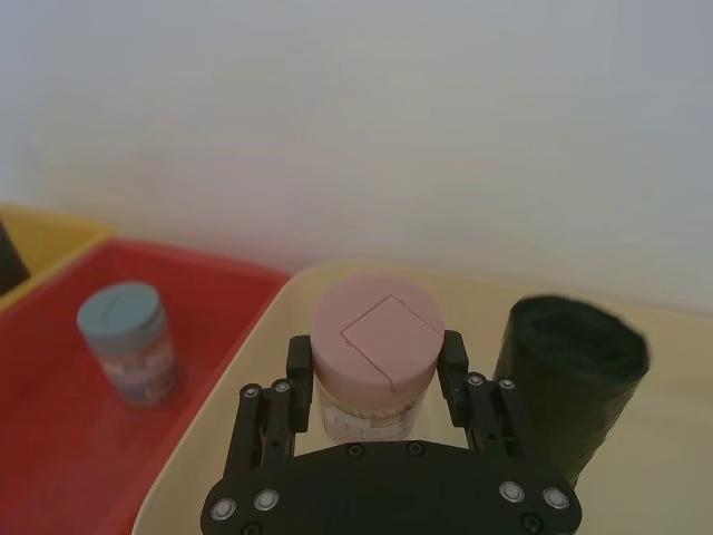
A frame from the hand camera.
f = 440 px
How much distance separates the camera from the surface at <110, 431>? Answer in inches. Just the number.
11.7
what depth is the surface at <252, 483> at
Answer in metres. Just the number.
0.105
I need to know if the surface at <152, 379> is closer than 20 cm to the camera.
No.
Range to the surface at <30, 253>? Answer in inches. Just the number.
16.3
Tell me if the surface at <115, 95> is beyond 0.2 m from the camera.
Yes.
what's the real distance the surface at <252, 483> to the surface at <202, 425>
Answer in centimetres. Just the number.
13.3
